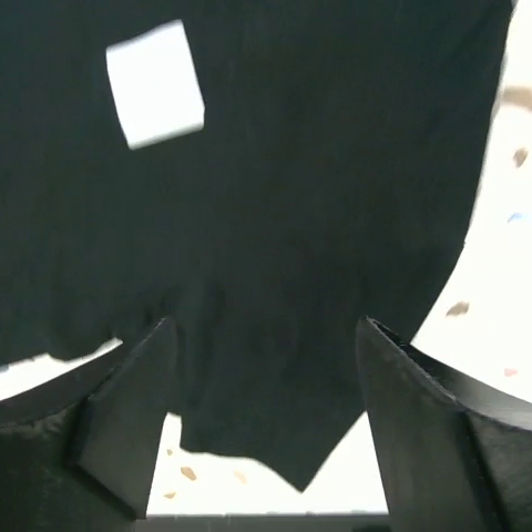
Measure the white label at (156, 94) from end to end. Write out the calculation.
Physical size ≈ 5.5 cm
Edge pixels: (140, 36), (169, 137)
Size in pixels = √((169 − 140)² + (137 − 36)²) = 105 px
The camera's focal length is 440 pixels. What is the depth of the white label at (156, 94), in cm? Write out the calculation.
Depth = focal length × physical size ÷ size in pixels = 440 × 5.5 ÷ 105 = 23.0 cm
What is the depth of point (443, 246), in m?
0.220
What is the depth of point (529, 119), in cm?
19.6
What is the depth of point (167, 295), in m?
0.278
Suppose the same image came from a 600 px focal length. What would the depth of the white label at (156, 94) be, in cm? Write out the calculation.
Depth = focal length × physical size ÷ size in pixels = 600 × 5.5 ÷ 105 = 31.4 cm
